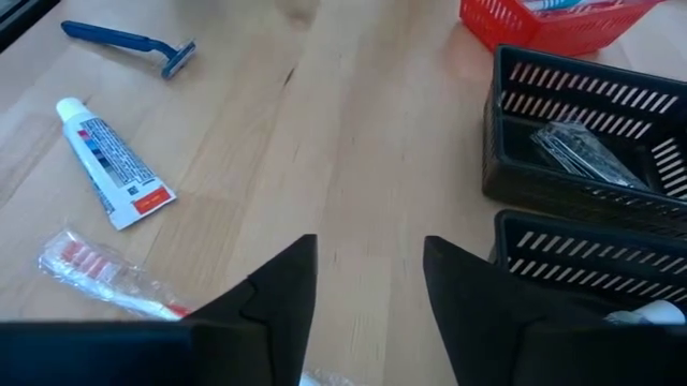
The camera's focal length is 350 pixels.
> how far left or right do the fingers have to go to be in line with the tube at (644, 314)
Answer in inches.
right 6
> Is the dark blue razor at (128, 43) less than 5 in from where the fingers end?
No.
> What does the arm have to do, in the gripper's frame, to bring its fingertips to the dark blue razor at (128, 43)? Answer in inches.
left 7, up 3, forward 8
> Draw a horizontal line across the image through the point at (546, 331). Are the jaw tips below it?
No.
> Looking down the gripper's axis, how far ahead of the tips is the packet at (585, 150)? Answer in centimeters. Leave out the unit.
16
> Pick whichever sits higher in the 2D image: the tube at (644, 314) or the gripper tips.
The gripper tips.
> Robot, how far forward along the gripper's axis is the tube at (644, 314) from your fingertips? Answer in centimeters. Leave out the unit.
5
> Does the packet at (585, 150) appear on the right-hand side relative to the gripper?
Yes.
